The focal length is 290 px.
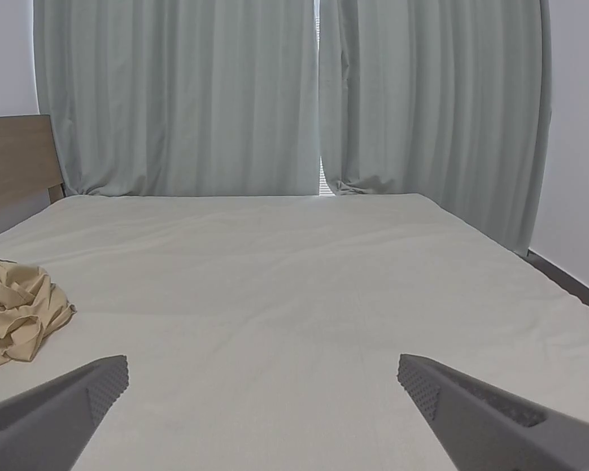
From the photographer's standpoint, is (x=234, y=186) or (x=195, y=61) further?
(x=234, y=186)

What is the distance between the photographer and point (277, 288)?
666 mm

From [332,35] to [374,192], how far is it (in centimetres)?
78.8

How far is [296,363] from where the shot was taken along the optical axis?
453 mm

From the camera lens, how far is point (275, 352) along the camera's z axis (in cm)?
47.7

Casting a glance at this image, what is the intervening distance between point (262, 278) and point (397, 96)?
112.4 cm

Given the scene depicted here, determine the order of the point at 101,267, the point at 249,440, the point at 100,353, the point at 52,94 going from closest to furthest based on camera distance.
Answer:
the point at 249,440 < the point at 100,353 < the point at 101,267 < the point at 52,94

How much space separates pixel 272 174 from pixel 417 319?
3.513ft

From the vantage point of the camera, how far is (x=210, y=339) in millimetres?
496

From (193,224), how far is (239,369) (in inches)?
27.94

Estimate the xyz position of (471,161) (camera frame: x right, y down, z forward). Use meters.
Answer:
(0.950, -0.377, 1.419)

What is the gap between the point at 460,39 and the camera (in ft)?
3.897

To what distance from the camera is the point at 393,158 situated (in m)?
1.427

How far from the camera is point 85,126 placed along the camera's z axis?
1.240 m

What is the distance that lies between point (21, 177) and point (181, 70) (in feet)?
3.074

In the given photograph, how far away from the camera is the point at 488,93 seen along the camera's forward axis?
1281 millimetres

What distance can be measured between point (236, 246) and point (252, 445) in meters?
0.608

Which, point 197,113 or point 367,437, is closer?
point 367,437

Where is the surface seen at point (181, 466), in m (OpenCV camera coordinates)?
(-0.126, 0.278, 0.282)

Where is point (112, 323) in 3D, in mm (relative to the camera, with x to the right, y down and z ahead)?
(-357, 181, 508)

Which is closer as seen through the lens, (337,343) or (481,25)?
(337,343)

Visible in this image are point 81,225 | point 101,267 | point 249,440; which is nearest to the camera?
point 249,440

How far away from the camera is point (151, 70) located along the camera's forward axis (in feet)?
3.878
